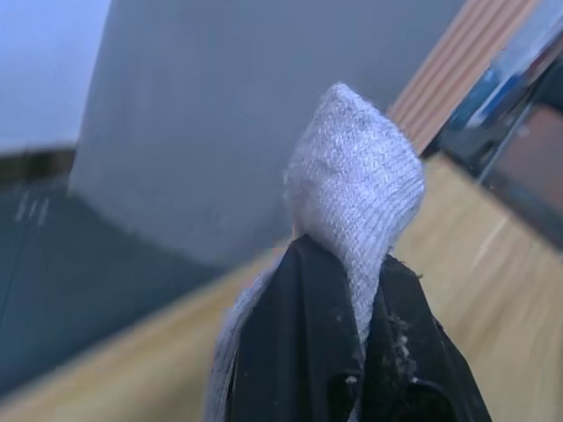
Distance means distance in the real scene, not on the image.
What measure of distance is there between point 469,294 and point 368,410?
1.023 feet

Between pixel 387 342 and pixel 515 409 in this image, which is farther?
pixel 515 409

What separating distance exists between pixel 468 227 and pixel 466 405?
387 mm

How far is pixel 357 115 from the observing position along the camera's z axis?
90 millimetres

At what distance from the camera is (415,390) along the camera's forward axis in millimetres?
60

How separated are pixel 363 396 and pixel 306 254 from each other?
0.022m

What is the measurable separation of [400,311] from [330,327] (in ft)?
0.041

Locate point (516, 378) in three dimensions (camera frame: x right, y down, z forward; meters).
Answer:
(0.149, 0.106, 0.294)

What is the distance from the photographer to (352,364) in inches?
2.34

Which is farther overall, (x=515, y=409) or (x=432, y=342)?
(x=515, y=409)

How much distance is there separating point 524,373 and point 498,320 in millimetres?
43

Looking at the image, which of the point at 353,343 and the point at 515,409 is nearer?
the point at 353,343

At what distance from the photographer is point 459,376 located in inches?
2.50

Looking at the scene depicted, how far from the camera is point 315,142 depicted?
0.091m

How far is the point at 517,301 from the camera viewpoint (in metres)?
0.359

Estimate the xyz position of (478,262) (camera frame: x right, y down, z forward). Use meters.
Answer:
(0.159, 0.042, 0.383)

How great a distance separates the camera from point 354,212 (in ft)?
0.252

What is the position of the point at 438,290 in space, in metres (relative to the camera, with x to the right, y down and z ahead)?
(0.112, 0.057, 0.339)

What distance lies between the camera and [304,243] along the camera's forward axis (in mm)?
78

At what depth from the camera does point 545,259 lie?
419mm
